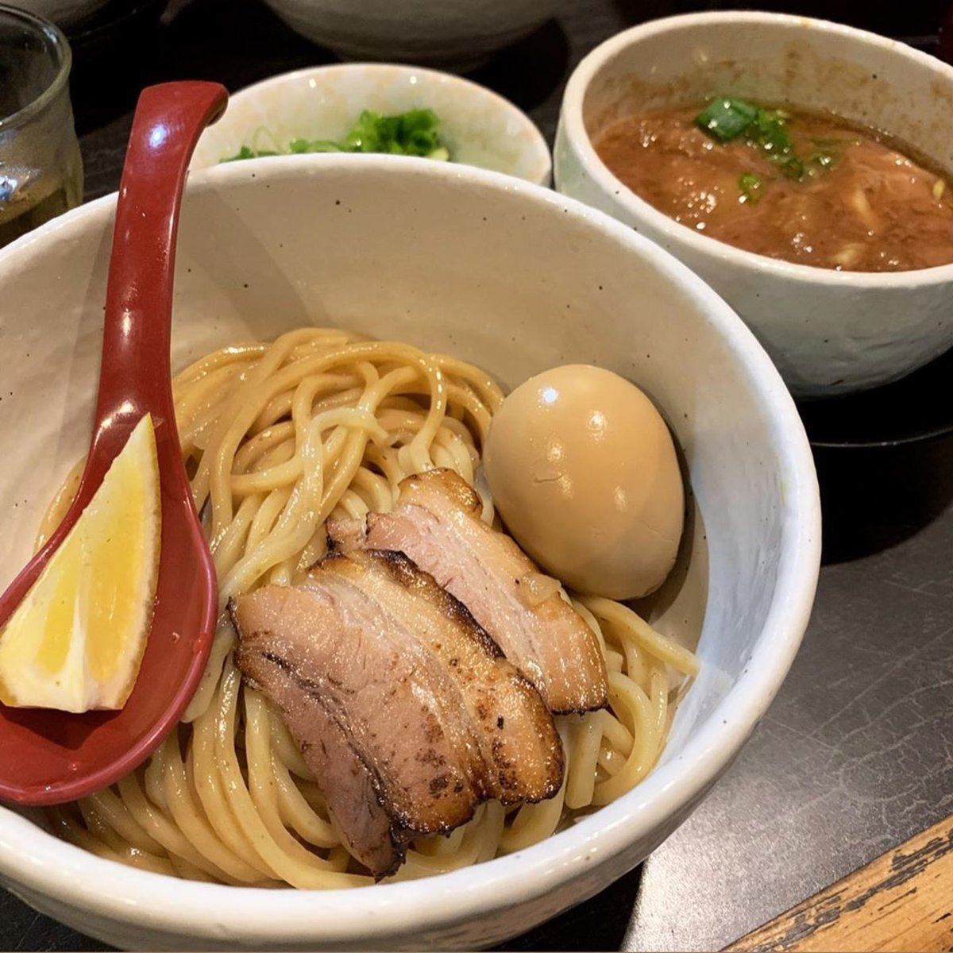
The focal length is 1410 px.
<question>Give the depth of the chopped green onion at pixel (375, 138) relative to the camera. Roughly is fine.</question>
<answer>The depth is 465mm.</answer>
<question>Depth of the noodle pile at pixel (270, 533) from the viewer? Roughly is fine.</question>
<answer>329mm or so.</answer>
<question>Camera-to-spoon handle at pixel (146, 267) range? Roughly is fine.</question>
<answer>Looks like 319mm.</answer>
<question>At what distance from the camera does the sliced chashu pork at pixel (395, 700) appear? Roughly is fine.</question>
<answer>285mm, roughly.</answer>
<question>How far does the white ceramic bowl at pixel (385, 94) lie from the point of view of this shot? Roughly is fine.</question>
<answer>Close to 485mm.</answer>
<question>what depth is the soft-boiled marinated egg at pixel (588, 480) at
Roughly is fine.</question>
<answer>Maybe 311mm.</answer>
<question>What's the length of the vector from the white ceramic bowl at pixel (385, 94) to the sliced chashu pork at pixel (395, 700)? Roughly is fine.</question>
<answer>About 267mm.</answer>
